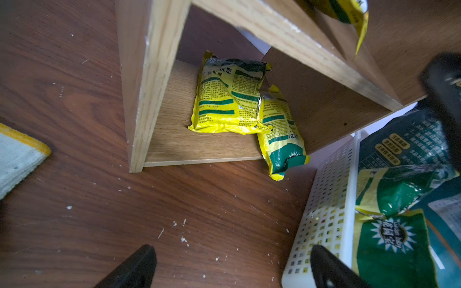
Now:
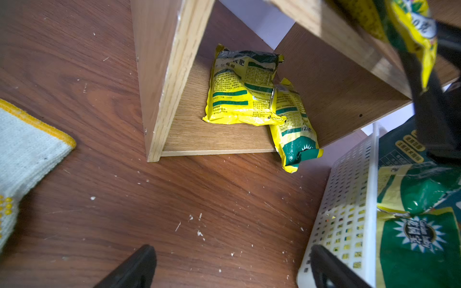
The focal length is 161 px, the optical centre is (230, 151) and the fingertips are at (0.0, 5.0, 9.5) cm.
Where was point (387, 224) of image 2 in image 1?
[364, 226]
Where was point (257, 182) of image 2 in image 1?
[243, 186]
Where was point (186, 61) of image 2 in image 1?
[159, 82]
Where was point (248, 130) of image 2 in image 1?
[236, 138]
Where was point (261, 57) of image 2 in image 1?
[248, 66]
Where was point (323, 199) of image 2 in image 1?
[308, 200]
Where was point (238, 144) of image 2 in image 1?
[225, 152]
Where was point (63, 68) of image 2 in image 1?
[38, 71]
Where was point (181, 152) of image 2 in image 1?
[165, 162]
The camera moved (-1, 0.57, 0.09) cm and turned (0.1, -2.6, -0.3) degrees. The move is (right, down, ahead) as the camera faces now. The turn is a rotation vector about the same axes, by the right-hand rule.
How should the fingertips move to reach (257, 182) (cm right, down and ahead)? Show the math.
In image 1: (243, 186)
Lens distortion: small
With the camera's turn undone = (243, 186) rotated by (-0.1, 2.6, 0.3) degrees = (250, 187)
Parallax in x = 250 - 257 = -7 px, too small to triangulate
Estimated depth ≈ 24.3 cm
Right of the camera ≈ 4.1 cm
Down from the camera ≈ 4.4 cm
Offset = (right, down, depth) - fingertips = (4.1, 4.4, 24.3) - (0.0, 5.0, 9.5) = (4.1, -0.6, 14.8) cm
Between the fingers? no
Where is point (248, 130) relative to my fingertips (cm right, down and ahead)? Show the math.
In image 1: (236, 138)
Lens distortion: small
With the camera's turn undone = (236, 138) rotated by (-0.1, 2.6, 0.3) degrees = (243, 138)
Parallax in y = 138 - 130 = 8 px, too small to triangulate
Estimated depth ≈ 24.8 cm
Right of the camera ≈ 2.8 cm
Down from the camera ≈ -2.9 cm
Offset = (right, down, depth) - fingertips = (2.8, -2.9, 24.8) - (0.0, 5.0, 9.5) = (2.8, -7.9, 15.3) cm
Between the fingers? no
